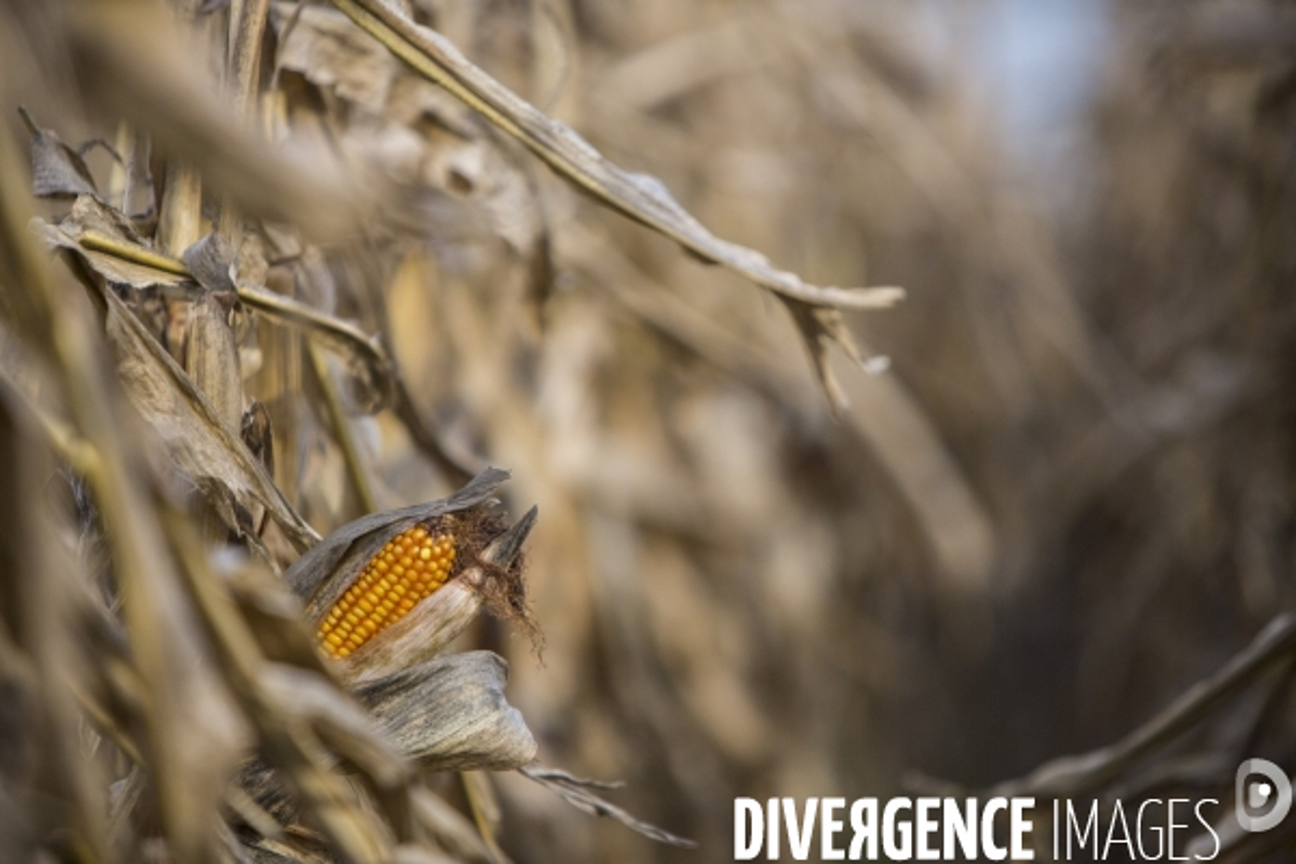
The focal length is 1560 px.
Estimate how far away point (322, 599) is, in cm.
80.4
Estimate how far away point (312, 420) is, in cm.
101.5
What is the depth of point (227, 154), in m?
0.474
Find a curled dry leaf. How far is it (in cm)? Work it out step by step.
Pixel: (186, 417)
Opposite edges: (39, 223), (299, 547)
Size in the image = √((299 - 39)² + (547 - 223)²) = 415 px
Physical size ≈ 21.0 cm
Distance from the camera = focal length · physical size / size in the image = 1560 · 21.0 / 415 = 78.9 cm
